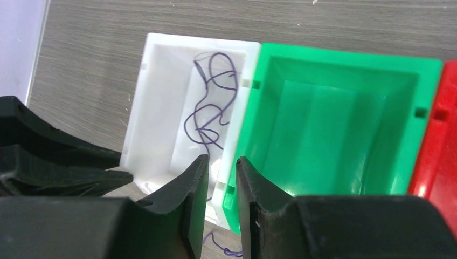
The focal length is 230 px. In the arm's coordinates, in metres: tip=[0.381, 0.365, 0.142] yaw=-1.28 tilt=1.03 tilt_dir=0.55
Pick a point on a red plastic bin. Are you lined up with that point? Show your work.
Red plastic bin: at (434, 169)
Going straight down, the gripper lands at: (261, 159)
Offset right in the picture ≈ 0.126 m
Offset up in the picture ≈ -0.005 m
Picture right, in the arm's axes = (cos(yaw), sin(yaw)) = (cos(-1.28), sin(-1.28)) = (0.287, -0.958)
Picture up, in the arm's axes = (-sin(yaw), cos(yaw)) = (0.958, 0.287)
Move = offset right * picture right + offset up * picture up = 0.126 * (0.287, -0.958) + (-0.005) * (0.958, 0.287) = (0.031, -0.122) m
Goal = tip + move = (0.381, 0.365) + (0.031, -0.122) = (0.412, 0.243) m
Distance to move = sqrt(0.031^2 + (-0.122)^2) = 0.126 m
Lined up (within 0.02 m)? 0.126 >= 0.02, so no
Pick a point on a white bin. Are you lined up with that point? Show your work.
White bin: at (185, 60)
Going straight down, the gripper lands at: (261, 159)
Offset right in the picture ≈ -0.079 m
Offset up in the picture ≈ 0.110 m
Picture right, in the arm's axes = (cos(yaw), sin(yaw)) = (cos(-1.28), sin(-1.28)) = (0.287, -0.958)
Picture up, in the arm's axes = (-sin(yaw), cos(yaw)) = (0.958, 0.287)
Move = offset right * picture right + offset up * picture up = -0.079 * (0.287, -0.958) + 0.110 * (0.958, 0.287) = (0.083, 0.107) m
Goal = tip + move = (0.381, 0.365) + (0.083, 0.107) = (0.464, 0.472) m
Distance to move = sqrt(0.083^2 + 0.107^2) = 0.135 m
Lined up (within 0.02 m)? 0.135 >= 0.02, so no
